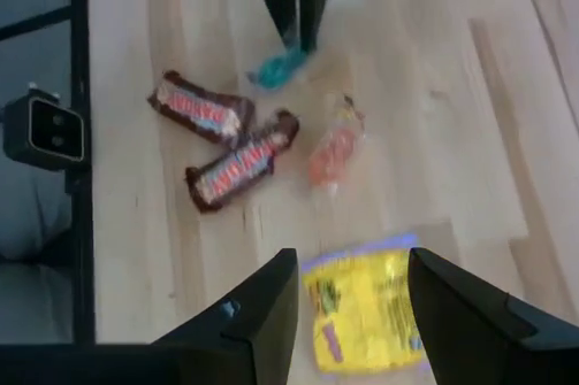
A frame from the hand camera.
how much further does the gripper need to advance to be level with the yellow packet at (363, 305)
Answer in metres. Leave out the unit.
0.101
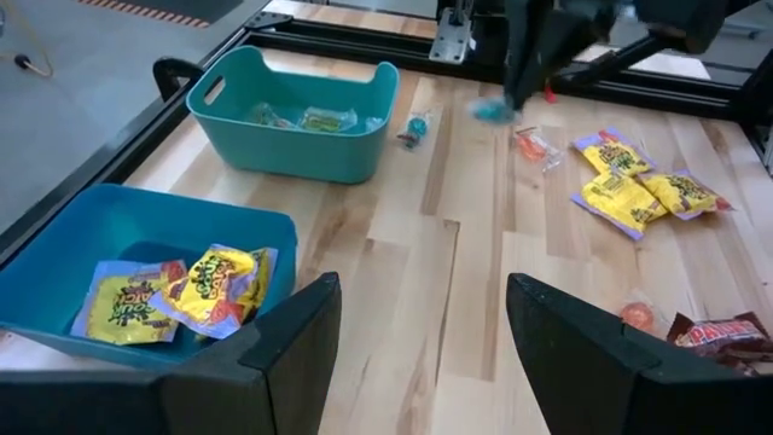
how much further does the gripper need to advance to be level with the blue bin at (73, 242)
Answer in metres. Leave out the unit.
0.190
